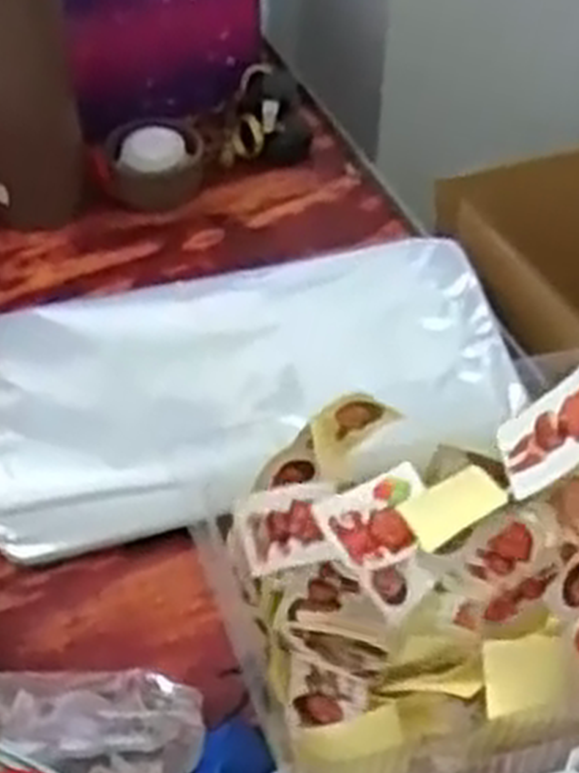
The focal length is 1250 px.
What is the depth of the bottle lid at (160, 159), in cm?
73.1
